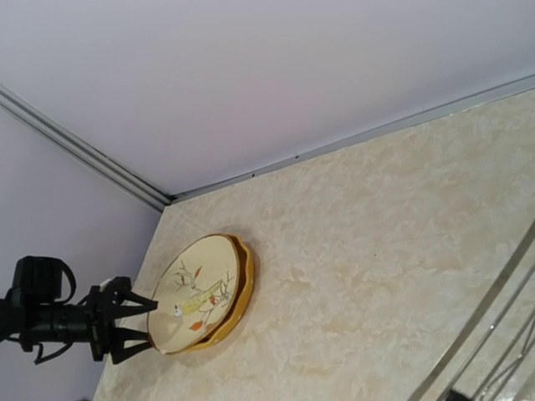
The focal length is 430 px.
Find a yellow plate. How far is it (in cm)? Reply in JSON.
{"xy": [196, 291], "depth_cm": 65.2}
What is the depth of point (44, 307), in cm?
57.8
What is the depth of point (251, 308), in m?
0.58
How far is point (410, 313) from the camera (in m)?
0.41
